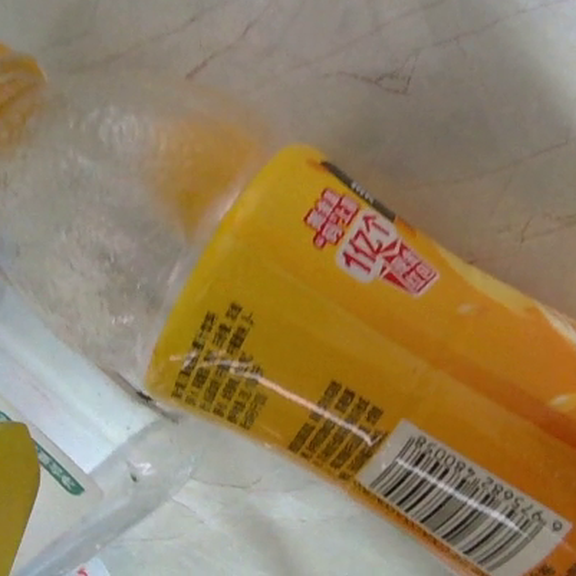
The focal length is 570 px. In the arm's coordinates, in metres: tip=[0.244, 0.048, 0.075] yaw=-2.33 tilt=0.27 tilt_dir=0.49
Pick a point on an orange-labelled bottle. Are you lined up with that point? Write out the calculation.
Orange-labelled bottle: pixel (329, 349)
Where the gripper would land: (327, 416)
Offset right in the picture ≈ 0.000 m
Offset up in the picture ≈ 0.012 m
Picture right, in the arm's axes = (cos(yaw), sin(yaw)) = (cos(-2.33), sin(-2.33)) = (-0.688, -0.725)
Picture up, in the arm's axes = (-sin(yaw), cos(yaw)) = (0.725, -0.688)
Move = offset right × picture right + offset up × picture up = 0.000 × (-0.688, -0.725) + 0.012 × (0.725, -0.688) = (0.009, -0.008) m
Target = tip + move = (0.244, 0.048) + (0.009, -0.008) = (0.253, 0.040) m
Length of the move = √(0.009² + (-0.008)²) = 0.012 m
Lined up (within 0.02 m)? 0.012 < 0.02, so yes
